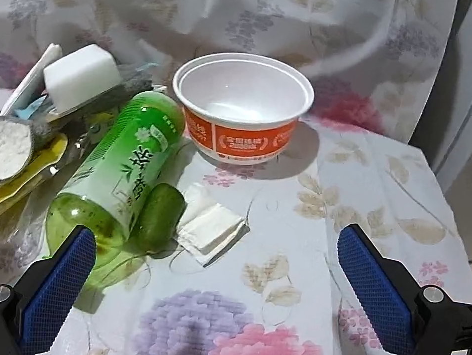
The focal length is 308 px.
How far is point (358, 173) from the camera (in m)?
0.310
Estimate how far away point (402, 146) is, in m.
0.344
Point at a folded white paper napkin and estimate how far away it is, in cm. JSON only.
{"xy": [213, 228], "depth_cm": 25.2}
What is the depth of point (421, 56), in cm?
30.3
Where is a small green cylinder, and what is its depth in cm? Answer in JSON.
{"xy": [161, 213], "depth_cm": 24.1}
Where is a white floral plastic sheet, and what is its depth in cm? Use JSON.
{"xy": [263, 328], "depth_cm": 19.3}
